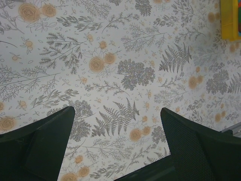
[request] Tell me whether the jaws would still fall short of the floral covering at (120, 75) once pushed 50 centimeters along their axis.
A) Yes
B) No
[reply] B)
